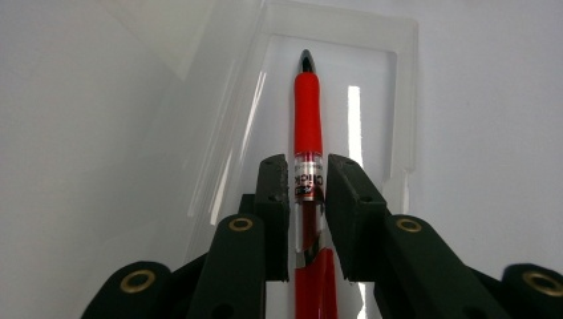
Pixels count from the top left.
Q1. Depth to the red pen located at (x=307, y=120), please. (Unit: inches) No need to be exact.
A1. 4 in

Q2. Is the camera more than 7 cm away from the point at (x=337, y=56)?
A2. yes

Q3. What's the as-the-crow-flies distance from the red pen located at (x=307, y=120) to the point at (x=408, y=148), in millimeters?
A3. 54 mm

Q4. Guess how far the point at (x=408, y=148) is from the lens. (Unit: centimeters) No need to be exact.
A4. 13 cm

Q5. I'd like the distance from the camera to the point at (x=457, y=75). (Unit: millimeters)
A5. 144 mm

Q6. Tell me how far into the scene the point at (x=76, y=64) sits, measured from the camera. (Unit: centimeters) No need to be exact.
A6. 15 cm

